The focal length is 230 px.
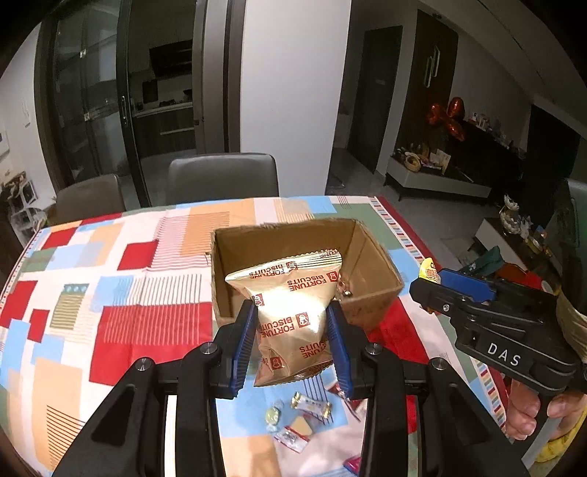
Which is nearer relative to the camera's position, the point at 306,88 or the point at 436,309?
the point at 436,309

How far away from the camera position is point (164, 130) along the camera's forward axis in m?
2.549

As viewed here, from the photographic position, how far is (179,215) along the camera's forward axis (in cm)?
58.7

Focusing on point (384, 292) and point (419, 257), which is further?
point (419, 257)

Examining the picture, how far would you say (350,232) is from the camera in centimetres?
37.7

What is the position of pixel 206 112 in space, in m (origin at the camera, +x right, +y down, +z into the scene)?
(-0.569, -0.921, 1.232)

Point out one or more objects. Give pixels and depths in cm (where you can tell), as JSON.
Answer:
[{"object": "box", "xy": [371, 289]}, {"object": "gold biscuit bag", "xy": [289, 315], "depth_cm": 10.8}]

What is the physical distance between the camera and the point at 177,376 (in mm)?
65

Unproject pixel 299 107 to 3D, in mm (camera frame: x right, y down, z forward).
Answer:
(51, -844, 1154)

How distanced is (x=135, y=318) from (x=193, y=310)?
0.124 metres

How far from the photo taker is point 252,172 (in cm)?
68.9

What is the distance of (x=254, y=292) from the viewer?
0.115 metres

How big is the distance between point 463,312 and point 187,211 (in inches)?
25.86

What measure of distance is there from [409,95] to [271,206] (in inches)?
91.37

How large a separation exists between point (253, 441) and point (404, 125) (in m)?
2.789

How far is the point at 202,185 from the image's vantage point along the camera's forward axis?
0.671m

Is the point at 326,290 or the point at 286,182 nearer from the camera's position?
the point at 326,290

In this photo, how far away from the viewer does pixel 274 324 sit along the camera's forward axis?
10.8cm
